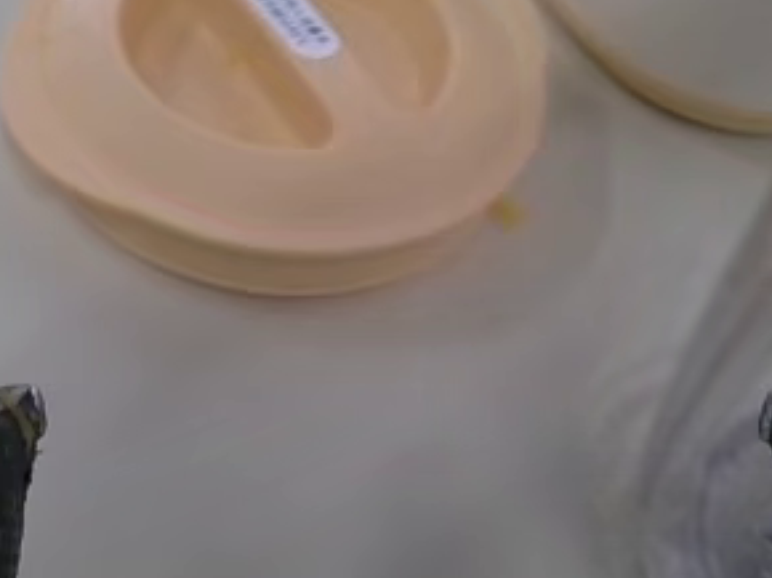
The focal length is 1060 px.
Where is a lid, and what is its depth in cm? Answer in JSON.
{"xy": [280, 89], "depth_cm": 25.1}
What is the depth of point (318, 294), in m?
0.240
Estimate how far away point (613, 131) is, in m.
0.284
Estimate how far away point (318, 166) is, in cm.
23.6
